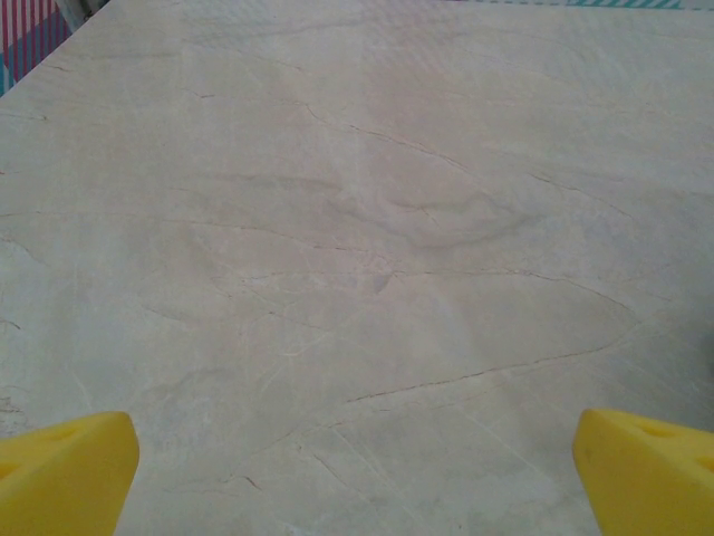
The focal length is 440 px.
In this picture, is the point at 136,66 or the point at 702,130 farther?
the point at 136,66

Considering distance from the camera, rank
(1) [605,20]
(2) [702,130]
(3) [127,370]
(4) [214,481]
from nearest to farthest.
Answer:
1. (4) [214,481]
2. (3) [127,370]
3. (2) [702,130]
4. (1) [605,20]

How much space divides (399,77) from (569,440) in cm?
23.1

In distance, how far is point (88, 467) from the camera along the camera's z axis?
7.7cm

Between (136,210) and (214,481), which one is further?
(136,210)

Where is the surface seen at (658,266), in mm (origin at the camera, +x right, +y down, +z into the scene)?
(132, -1, 186)

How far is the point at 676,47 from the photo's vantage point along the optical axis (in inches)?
11.76

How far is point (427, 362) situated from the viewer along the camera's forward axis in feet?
0.531

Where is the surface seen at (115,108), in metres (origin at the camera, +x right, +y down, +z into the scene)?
(-0.145, -0.099, 0.267)

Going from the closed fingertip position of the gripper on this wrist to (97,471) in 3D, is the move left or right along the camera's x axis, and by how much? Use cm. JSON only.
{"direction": "left", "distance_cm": 4.8}

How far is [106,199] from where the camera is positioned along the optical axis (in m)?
0.218

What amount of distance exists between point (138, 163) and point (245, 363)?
0.139 metres

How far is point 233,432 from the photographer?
0.148 meters

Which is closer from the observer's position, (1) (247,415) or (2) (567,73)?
(1) (247,415)

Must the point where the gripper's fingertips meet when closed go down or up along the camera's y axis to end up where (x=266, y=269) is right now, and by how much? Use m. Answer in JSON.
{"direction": "up", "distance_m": 0.035}

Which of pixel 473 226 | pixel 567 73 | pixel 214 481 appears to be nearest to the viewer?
pixel 214 481

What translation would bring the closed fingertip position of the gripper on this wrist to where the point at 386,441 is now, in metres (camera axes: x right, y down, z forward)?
(0.011, 0.022, 0.052)

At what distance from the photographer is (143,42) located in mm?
320

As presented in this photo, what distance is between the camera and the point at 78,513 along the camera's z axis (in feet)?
0.246

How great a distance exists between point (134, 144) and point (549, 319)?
0.758 ft

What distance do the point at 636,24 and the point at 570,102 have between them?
5.08 inches

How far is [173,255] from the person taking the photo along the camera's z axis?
19.5cm

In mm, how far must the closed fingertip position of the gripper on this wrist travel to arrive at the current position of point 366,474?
55

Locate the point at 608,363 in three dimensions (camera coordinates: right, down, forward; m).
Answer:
(0.095, 0.035, 0.160)

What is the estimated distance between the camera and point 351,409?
0.152m

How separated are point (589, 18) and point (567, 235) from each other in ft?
0.766

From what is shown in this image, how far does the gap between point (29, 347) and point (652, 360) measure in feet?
0.775
